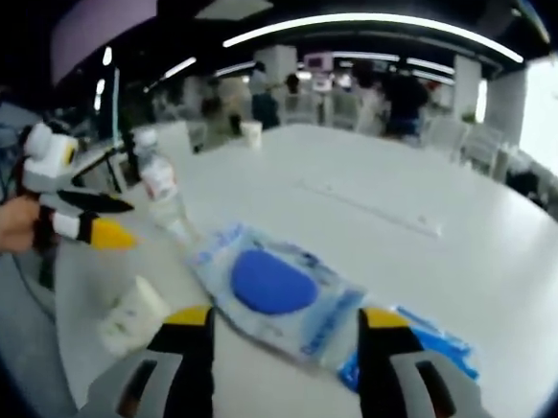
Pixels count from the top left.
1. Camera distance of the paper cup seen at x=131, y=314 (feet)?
0.4
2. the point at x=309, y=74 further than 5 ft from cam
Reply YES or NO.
YES
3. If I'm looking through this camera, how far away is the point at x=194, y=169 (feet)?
1.9
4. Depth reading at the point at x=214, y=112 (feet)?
14.0
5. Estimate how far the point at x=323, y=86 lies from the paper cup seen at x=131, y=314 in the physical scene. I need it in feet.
12.1
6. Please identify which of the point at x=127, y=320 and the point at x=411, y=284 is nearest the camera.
point at x=127, y=320
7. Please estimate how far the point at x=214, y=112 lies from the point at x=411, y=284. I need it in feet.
16.4
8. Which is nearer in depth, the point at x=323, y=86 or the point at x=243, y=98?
point at x=323, y=86
